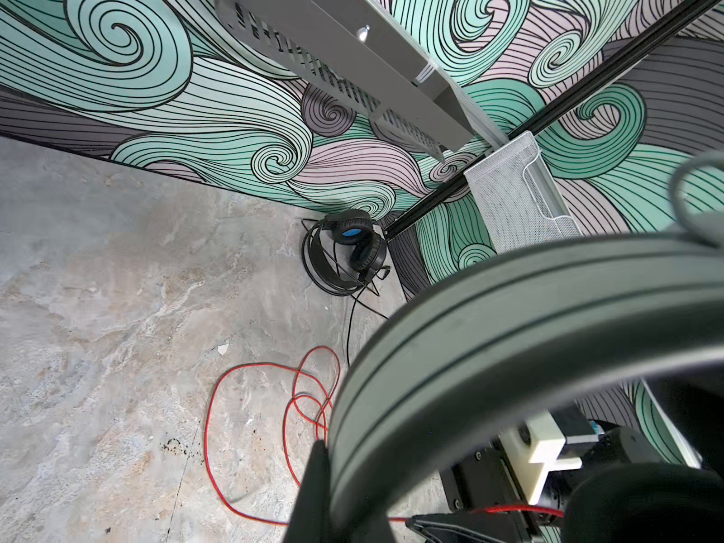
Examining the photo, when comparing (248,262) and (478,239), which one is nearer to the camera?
(248,262)

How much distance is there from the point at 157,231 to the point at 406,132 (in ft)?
1.373

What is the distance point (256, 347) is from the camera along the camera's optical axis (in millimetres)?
511

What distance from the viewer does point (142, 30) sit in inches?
14.51

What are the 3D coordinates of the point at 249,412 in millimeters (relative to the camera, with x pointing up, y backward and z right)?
(-207, -458, -179)

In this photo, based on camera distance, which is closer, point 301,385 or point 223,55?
point 223,55

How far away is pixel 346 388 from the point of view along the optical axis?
75 mm

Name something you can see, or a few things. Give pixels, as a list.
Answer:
- band [516, 338]

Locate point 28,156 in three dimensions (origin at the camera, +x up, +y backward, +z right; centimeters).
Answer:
(15.1, -38.7, -46.9)

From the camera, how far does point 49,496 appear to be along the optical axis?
280mm

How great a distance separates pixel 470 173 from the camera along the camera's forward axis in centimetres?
77.5

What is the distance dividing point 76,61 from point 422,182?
74.2 cm

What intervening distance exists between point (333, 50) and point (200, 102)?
0.285 m

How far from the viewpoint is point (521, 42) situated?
579mm

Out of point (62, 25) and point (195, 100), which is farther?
point (195, 100)

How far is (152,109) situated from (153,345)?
1.114 feet

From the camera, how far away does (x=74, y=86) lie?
38.6 centimetres

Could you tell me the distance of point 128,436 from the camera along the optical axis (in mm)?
343
